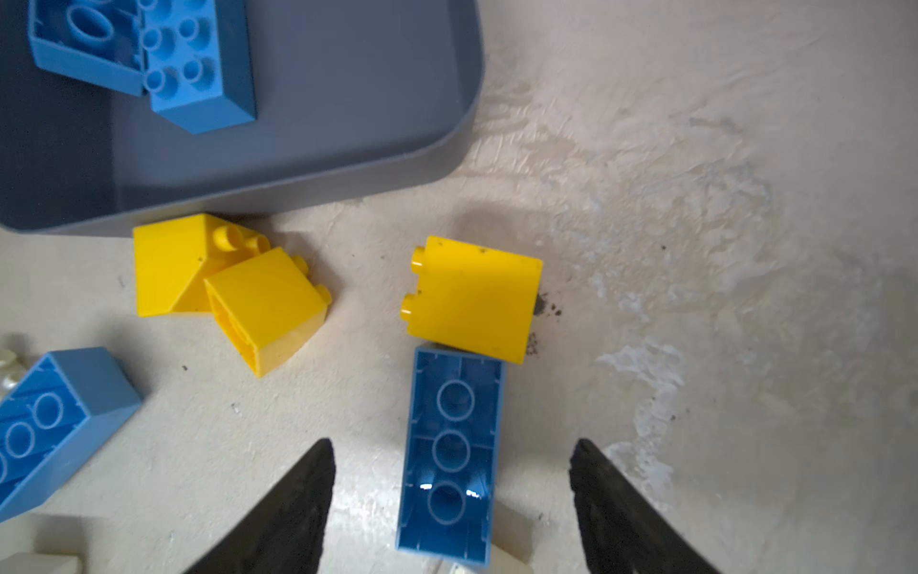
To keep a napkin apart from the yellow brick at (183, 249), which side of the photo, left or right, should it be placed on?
Right.
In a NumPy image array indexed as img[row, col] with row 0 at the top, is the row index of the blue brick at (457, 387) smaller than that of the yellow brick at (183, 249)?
No.
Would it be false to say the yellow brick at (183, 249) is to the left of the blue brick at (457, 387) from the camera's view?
No.
